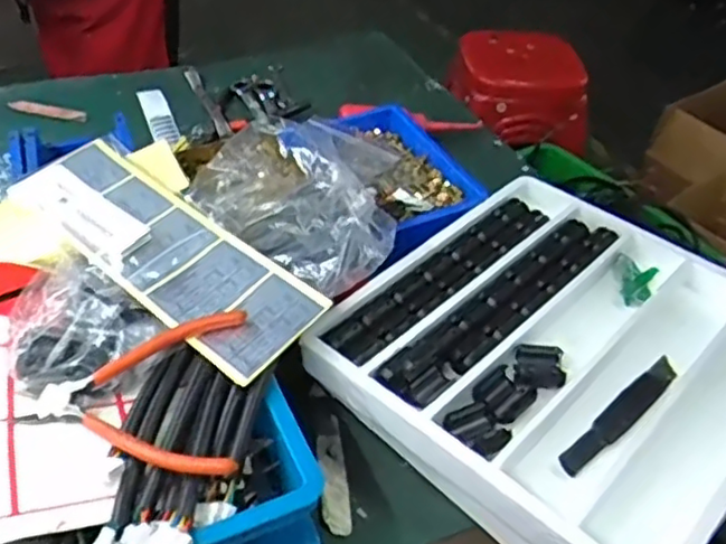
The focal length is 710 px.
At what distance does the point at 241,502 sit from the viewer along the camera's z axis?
0.434m

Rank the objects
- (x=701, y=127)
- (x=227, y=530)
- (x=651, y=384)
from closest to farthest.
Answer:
(x=227, y=530) → (x=651, y=384) → (x=701, y=127)

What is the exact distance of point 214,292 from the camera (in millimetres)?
506

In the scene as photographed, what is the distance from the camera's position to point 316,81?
91.8 cm

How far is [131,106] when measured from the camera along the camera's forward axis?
88.6 cm

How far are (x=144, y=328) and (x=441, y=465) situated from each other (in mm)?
219

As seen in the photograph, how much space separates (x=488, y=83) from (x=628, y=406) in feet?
3.884

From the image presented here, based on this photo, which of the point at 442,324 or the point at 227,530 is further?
the point at 442,324

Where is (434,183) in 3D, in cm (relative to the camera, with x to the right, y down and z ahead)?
(7.2, -8.9, 70.0)

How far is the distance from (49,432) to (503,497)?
27.9 cm

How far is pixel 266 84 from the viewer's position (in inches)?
36.65

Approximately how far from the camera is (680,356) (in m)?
0.561

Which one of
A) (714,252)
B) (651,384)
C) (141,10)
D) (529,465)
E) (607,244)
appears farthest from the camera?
(714,252)

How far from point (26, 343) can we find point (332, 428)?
226 millimetres

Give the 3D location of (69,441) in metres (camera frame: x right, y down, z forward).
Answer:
(-0.177, 0.102, 0.433)

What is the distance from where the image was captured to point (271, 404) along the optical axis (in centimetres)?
46.5

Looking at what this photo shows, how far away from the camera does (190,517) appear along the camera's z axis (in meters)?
0.405

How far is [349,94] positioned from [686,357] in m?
0.534

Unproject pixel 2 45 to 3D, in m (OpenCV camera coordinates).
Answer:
(-1.027, -0.648, 2.033)

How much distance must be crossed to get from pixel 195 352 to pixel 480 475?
204 millimetres

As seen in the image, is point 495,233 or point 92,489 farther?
point 495,233

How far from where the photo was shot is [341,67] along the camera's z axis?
0.892m
